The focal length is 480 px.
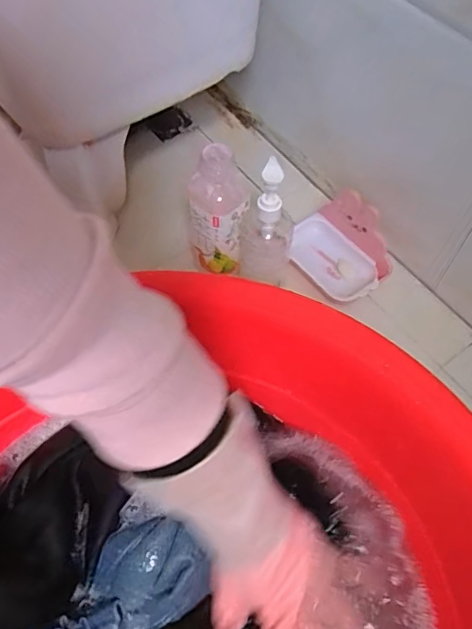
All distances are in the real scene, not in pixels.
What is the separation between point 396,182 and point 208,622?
551mm

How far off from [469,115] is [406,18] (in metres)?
0.113

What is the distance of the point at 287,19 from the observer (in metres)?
0.632

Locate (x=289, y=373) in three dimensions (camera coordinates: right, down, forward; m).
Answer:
(0.048, 0.053, 0.430)

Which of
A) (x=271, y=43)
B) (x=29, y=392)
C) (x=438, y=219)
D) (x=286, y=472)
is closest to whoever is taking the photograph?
(x=29, y=392)

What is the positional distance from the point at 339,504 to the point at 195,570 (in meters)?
0.130

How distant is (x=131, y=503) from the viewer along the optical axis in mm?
405

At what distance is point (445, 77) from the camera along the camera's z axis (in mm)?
481

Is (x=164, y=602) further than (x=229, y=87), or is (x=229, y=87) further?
(x=229, y=87)

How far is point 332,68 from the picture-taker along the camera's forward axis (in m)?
0.626

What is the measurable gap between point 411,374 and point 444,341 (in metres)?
0.311

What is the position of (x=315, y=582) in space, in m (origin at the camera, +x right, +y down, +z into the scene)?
(0.066, 0.221, 0.389)

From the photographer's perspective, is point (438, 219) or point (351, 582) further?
point (438, 219)

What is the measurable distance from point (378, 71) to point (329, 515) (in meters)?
0.483

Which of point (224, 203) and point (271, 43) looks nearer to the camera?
point (224, 203)

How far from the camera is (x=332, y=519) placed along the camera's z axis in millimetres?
404

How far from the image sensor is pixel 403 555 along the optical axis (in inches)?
15.49

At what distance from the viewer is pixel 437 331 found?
24.98 inches

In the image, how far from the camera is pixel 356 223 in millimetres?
626

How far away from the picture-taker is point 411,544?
394 millimetres

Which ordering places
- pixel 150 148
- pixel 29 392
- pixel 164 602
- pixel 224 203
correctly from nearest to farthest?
pixel 29 392
pixel 164 602
pixel 224 203
pixel 150 148

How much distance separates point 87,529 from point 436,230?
0.524 meters

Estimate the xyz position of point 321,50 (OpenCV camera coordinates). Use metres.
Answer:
(0.109, -0.333, 0.620)
